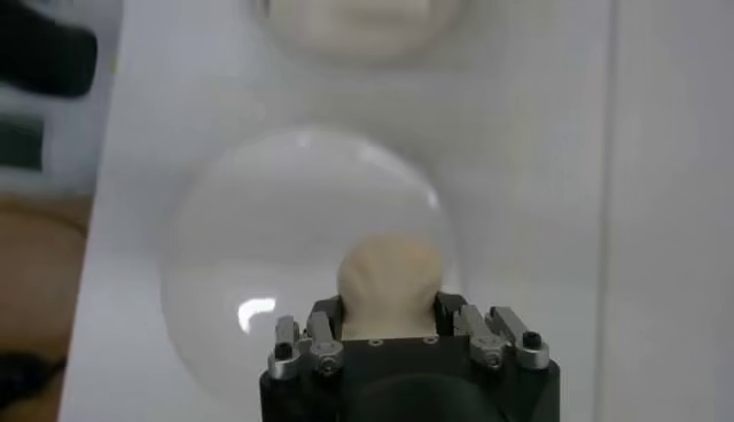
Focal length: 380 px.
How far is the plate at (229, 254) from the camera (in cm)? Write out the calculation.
True size ≈ 30.8 cm
Edge pixels: (168, 334), (406, 163)
Apparent size = √((406 − 168)² + (334 − 163)²) = 293 px
Depth = focal length × true size ÷ apparent size = 380 × 30.8 ÷ 293 = 39.9 cm
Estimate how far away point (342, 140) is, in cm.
42.7
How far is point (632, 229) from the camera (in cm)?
50.0
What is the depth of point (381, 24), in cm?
44.7
